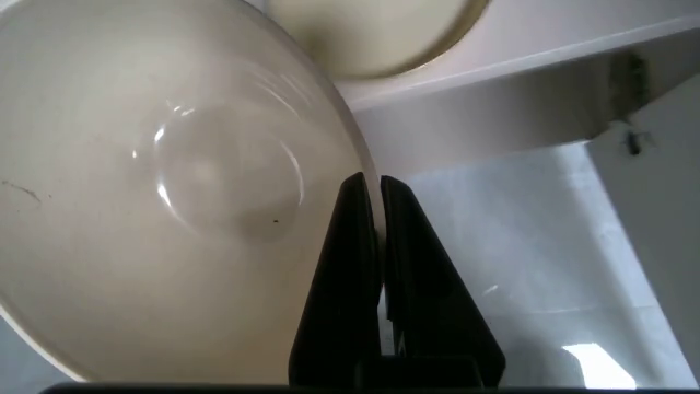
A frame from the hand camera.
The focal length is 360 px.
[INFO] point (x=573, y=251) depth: 0.549 metres
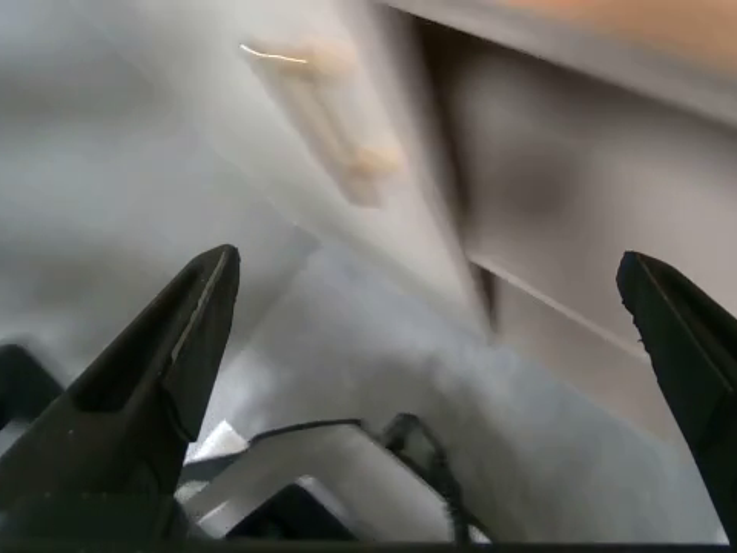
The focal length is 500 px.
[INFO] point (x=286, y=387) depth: 1.048 metres
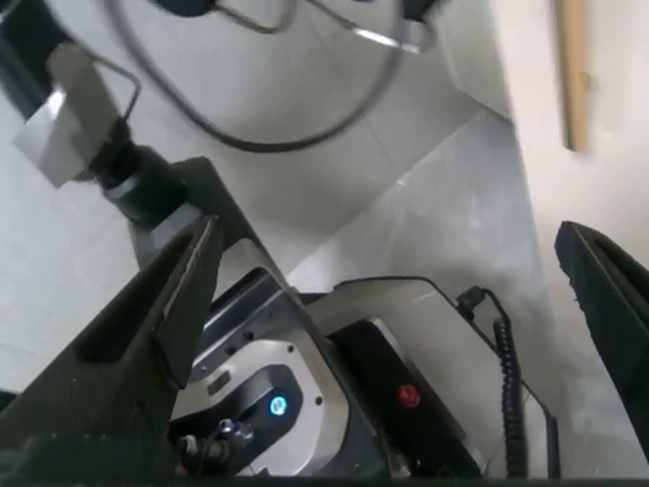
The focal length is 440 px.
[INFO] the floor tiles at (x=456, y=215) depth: 1.046 metres
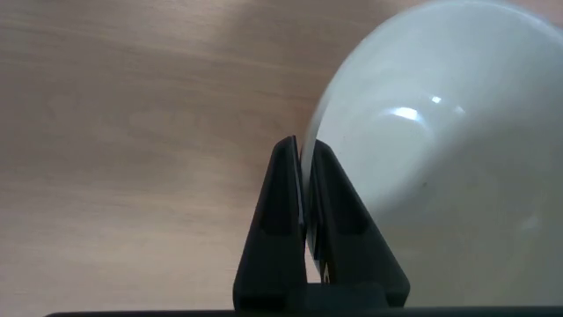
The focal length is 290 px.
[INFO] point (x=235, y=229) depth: 0.173 metres
